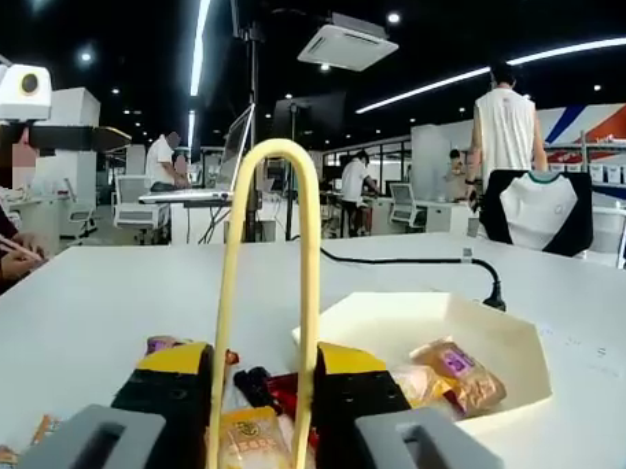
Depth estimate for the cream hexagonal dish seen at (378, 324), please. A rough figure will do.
0.28 m
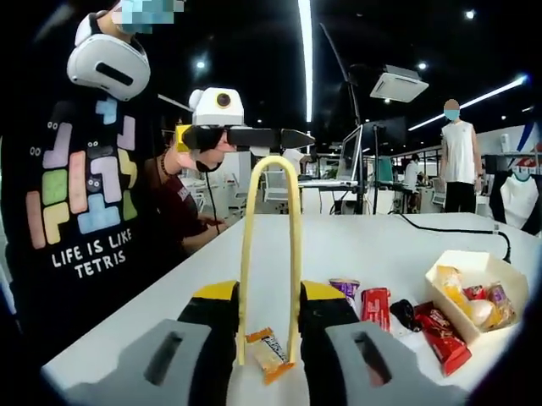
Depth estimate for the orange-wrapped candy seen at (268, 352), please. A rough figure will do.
0.10 m
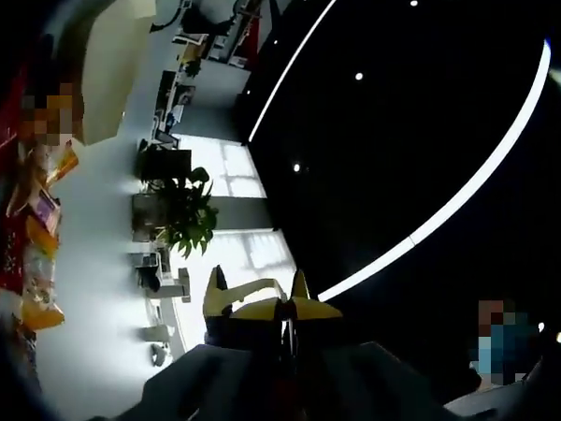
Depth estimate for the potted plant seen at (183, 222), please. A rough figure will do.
0.67 m
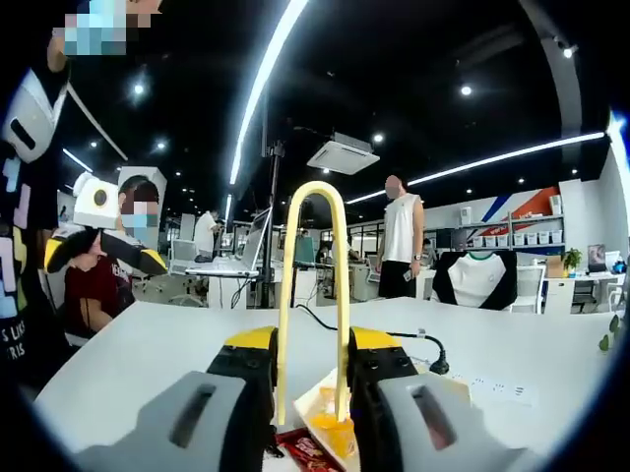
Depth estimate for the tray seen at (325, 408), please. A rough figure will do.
0.17 m
